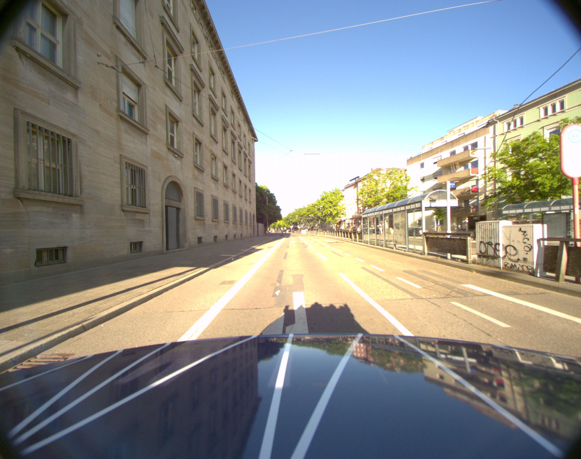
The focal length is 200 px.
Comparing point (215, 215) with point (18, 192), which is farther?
point (215, 215)

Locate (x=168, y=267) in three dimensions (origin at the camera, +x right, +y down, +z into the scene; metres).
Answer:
(-5.23, 1.54, 8.68)

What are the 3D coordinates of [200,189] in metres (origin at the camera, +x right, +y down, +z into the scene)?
(-7.41, -3.42, 16.55)

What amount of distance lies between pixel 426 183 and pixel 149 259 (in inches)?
1755

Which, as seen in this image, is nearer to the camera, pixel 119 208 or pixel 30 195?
pixel 30 195

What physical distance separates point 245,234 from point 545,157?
34.7m

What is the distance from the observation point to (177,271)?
26.0ft

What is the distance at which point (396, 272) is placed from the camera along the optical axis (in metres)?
7.17

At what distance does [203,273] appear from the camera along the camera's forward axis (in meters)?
7.91

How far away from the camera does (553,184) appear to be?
58.8 feet

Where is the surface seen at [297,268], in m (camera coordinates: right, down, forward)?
(0.23, 1.56, 8.70)

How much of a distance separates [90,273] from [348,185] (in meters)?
66.9

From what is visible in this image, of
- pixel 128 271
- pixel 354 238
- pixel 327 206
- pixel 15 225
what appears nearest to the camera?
pixel 15 225

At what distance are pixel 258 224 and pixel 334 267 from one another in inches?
1620

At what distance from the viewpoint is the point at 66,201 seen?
21.7 feet

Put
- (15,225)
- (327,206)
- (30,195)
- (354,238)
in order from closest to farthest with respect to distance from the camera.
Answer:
(15,225)
(30,195)
(354,238)
(327,206)

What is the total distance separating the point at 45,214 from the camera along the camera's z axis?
242 inches

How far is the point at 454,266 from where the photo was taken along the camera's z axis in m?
7.47

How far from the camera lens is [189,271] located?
26.5 ft

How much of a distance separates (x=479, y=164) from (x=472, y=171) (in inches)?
61.0

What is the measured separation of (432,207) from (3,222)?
14.6 meters

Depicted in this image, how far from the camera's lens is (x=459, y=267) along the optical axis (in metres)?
7.12

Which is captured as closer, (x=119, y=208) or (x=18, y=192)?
(x=18, y=192)
